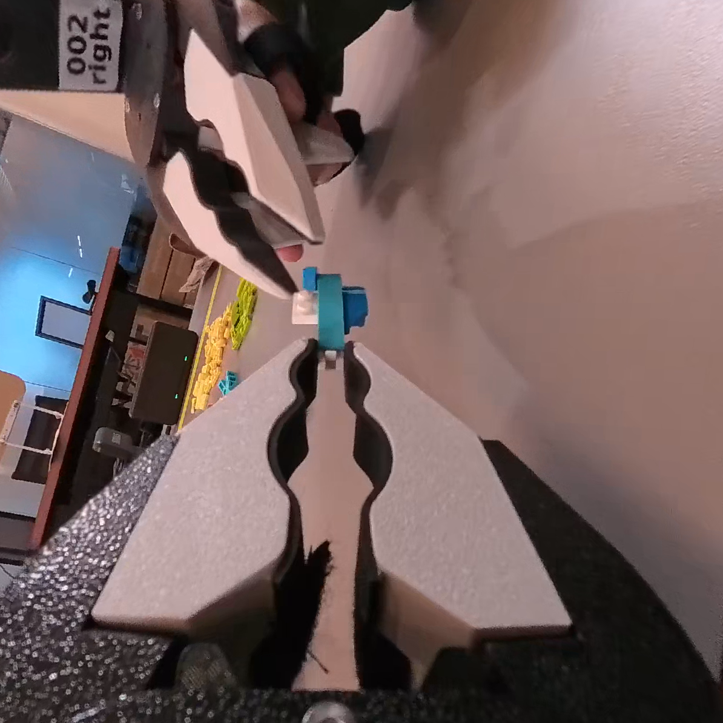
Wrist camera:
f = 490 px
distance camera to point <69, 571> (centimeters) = 6
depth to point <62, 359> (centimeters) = 357
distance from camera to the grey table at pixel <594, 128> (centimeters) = 13
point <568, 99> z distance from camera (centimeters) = 15
